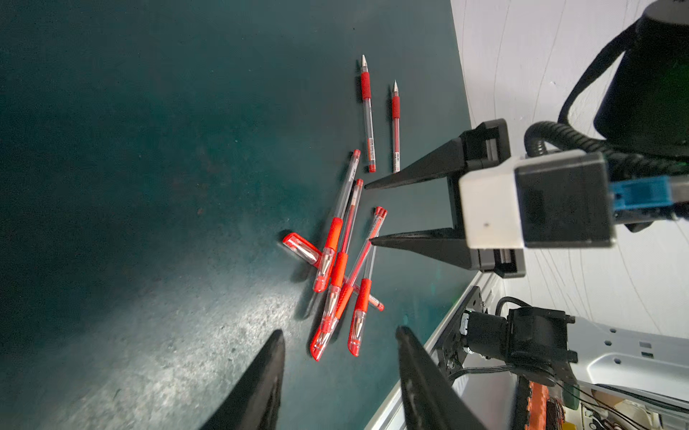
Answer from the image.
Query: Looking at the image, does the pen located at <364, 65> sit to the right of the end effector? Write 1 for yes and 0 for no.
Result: 1
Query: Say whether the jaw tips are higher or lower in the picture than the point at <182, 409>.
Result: higher
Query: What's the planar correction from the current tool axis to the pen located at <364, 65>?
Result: right by 1.1 inches, up by 4.0 inches
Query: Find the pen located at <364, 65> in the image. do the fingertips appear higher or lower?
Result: lower
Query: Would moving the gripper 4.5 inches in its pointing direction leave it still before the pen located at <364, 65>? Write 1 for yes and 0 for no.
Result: 1
